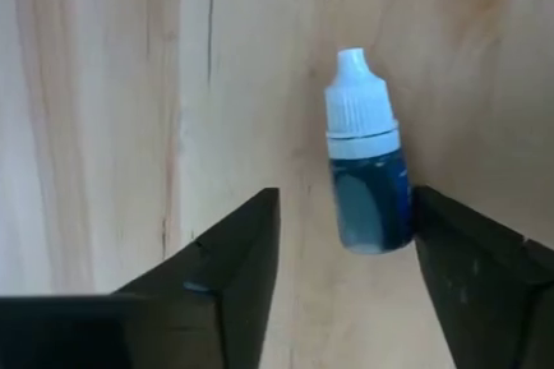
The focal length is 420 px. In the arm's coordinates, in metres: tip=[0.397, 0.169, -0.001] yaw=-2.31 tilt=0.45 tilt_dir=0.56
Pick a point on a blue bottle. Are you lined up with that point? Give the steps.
Blue bottle: pixel (366, 165)
Where the gripper would land: (356, 211)
Error right in the picture ≈ 0.006 m
Error up in the picture ≈ 0.017 m
Picture right, in the arm's axes = (cos(yaw), sin(yaw)) = (cos(-2.31), sin(-2.31)) = (-0.674, -0.739)
Picture up, in the arm's axes = (-sin(yaw), cos(yaw)) = (0.739, -0.674)
Move = error right × picture right + error up × picture up = 0.006 × (-0.674, -0.739) + 0.017 × (0.739, -0.674) = (0.009, -0.016) m
New position = tip + move = (0.397, 0.169) + (0.009, -0.016) = (0.406, 0.153) m
Distance to move = √(0.009² + (-0.016)²) = 0.018 m
Lined up (within 0.02 m)? 0.018 < 0.02, so yes
